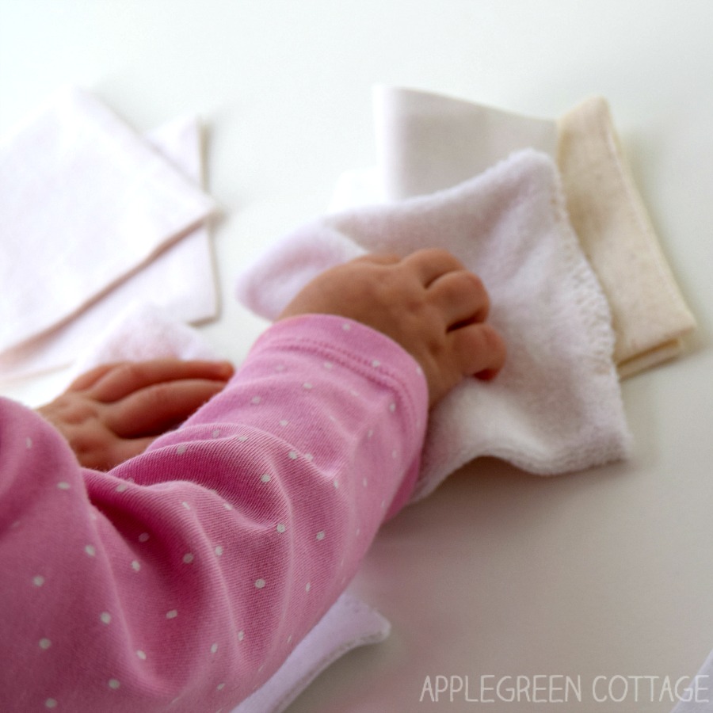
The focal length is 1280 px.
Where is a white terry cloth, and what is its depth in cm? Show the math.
Pixel: (526, 310)
Opposite edges: (374, 206), (627, 447)
Apparent size = √((627 − 374)² + (447 − 206)²) = 349 px
Actual size ≈ 12.0 cm
Distance = focal length × actual size ÷ apparent size = 1280 × 12.0 ÷ 349 = 44.0 cm
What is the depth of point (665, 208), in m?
0.448
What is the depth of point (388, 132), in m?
0.470
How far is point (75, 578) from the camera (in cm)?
30.4
